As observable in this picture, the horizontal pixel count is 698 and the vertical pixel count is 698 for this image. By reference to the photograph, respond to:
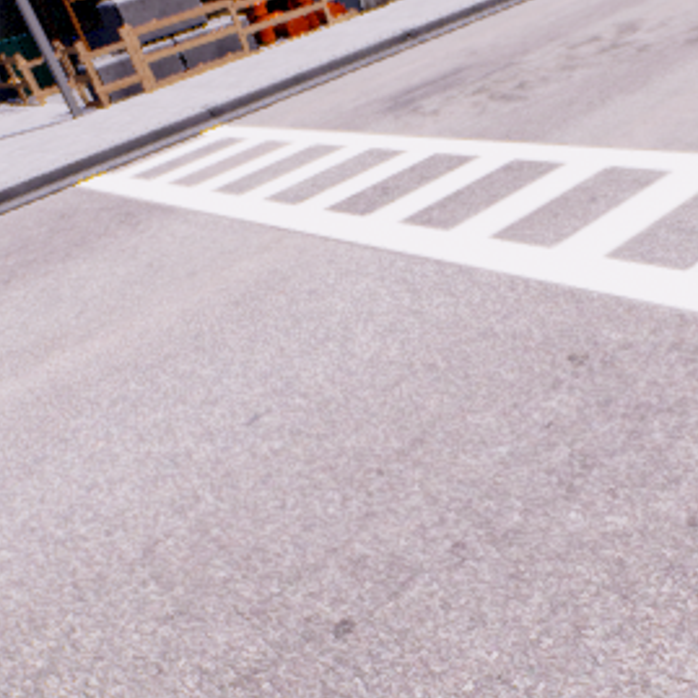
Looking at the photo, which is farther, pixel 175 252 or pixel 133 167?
pixel 133 167

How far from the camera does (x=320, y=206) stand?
10.5m

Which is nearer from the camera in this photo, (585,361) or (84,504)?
(585,361)

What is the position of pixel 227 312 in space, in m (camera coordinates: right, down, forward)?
(-1.07, -0.28, 8.31)

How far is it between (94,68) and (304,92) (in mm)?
5484

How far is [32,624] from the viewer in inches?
194

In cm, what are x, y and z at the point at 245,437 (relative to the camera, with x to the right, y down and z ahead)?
(-69, 66, 609)

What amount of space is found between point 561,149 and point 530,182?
1038 millimetres

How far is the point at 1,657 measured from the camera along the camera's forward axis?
15.6 feet

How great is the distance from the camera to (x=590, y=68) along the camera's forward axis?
12.8 metres

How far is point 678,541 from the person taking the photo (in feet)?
12.5

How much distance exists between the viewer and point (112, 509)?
5.77 meters

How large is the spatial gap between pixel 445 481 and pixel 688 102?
24.0 ft

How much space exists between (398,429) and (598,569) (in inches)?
78.6

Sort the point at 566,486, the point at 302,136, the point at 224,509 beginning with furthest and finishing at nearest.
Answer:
the point at 302,136, the point at 224,509, the point at 566,486

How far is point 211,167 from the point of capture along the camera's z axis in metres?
13.8

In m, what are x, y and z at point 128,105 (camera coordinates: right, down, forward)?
(-4.47, -5.03, 19.94)

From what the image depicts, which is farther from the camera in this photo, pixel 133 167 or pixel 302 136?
pixel 133 167

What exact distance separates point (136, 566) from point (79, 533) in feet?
2.36

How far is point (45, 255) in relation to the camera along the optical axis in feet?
39.2

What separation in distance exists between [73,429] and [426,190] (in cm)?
483

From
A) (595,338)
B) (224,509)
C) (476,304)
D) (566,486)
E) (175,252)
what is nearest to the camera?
(566,486)

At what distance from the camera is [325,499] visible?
510 centimetres
